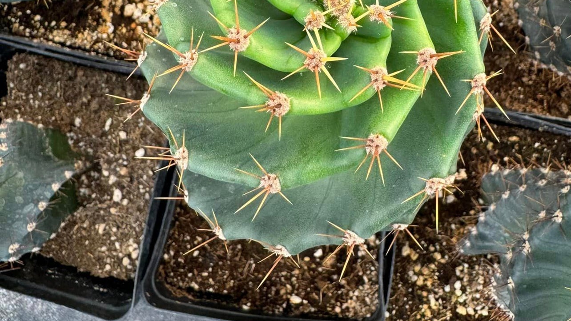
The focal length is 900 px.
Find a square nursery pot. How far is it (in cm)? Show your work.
Position in the image: (235, 312)
Edge pixels: (146, 266), (384, 315)
Size in pixels = √((384 - 146)² + (315 - 266)²) = 243 px
Physical size ≈ 10.2 cm
Depth = focal length × physical size / size in pixels = 900 × 10.2 / 243 = 37.8 cm
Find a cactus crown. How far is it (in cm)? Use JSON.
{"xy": [316, 66], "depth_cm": 23.0}
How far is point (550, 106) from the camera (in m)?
0.385
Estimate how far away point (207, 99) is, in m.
0.268
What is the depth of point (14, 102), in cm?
40.5
